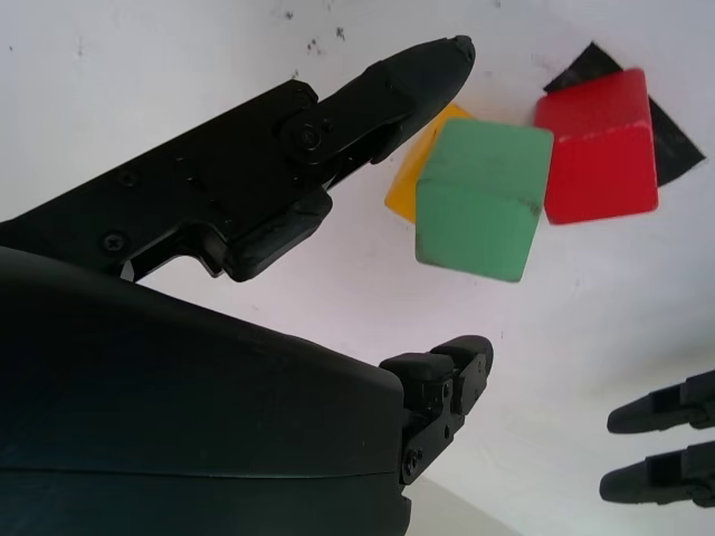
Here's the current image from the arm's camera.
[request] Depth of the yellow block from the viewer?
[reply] 24.2 centimeters
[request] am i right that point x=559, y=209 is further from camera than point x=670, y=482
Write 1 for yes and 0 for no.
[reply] 0
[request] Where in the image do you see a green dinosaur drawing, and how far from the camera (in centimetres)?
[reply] I'd need a view that shows the green dinosaur drawing, and this one doesn't.
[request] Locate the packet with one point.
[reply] I can't tell, because I don't see any packet.
